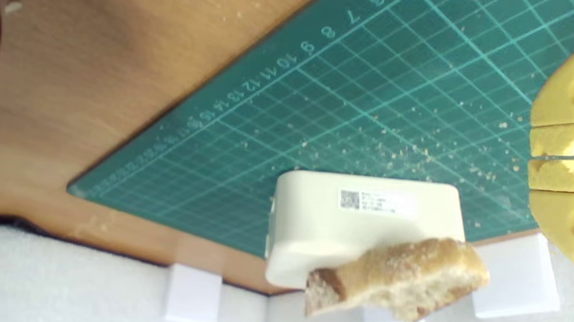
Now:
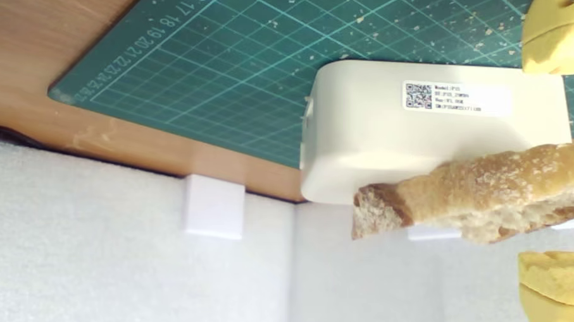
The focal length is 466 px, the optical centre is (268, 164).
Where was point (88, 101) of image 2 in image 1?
[97, 196]
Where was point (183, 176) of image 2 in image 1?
[167, 265]
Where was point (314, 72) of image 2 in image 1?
[276, 179]
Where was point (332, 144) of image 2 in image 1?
[286, 234]
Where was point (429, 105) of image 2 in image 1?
[357, 206]
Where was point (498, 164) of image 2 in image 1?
[400, 251]
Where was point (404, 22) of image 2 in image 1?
[334, 147]
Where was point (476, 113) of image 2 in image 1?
[392, 214]
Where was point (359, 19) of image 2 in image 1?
[304, 144]
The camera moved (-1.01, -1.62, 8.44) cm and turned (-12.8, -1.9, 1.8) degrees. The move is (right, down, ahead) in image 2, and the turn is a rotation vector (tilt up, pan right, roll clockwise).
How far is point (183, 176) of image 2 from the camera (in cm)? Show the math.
Same point in image 1: (167, 265)
Lens distortion: small
With the camera's turn undone = (167, 265) rotated by (12.8, 1.9, -1.8) degrees = (187, 162)
Shift in y = 162 − 176 = -14 px
Pixels from centre = 162 − 164 = -2 px
Depth = (focal length × move down − pixels from centre × move ahead) ÷ shift = (466 × (-1.62) − (-2) × 8.44) ÷ (-14) = (-754.92 − (-16.88)) ÷ (-14) = -738.04 ÷ (-14) = 52.7 cm
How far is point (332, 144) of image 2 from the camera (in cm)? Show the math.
Same point in image 1: (286, 234)
Lens distortion: small
With the camera's turn undone = (286, 234) rotated by (12.8, 1.9, -1.8) degrees = (302, 129)
Shift in x = 302 − 332 = -30 px
Pixels from centre = 302 − 268 = 34 px
Depth = (focal length × move right − pixels from centre × move ahead) ÷ shift = (466 × (-1.01) − 34 × 8.44) ÷ (-30) = (-470.66 − 286.96) ÷ (-30) = -757.62 ÷ (-30) = 25.3 cm
